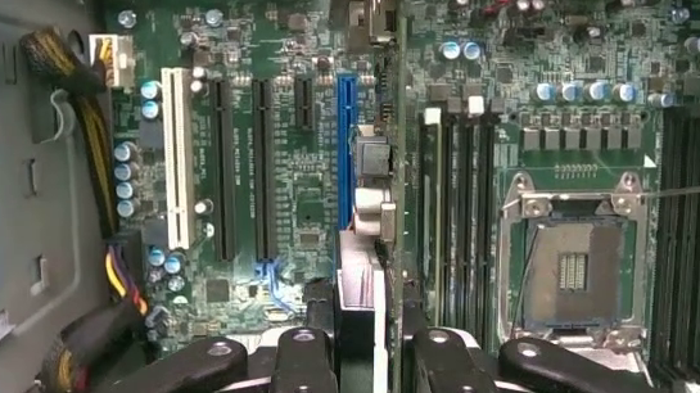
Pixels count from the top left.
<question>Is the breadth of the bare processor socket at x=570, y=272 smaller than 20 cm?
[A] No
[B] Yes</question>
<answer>[B] Yes</answer>
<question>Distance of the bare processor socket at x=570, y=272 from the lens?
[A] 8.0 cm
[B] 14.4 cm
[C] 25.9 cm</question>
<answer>[C] 25.9 cm</answer>
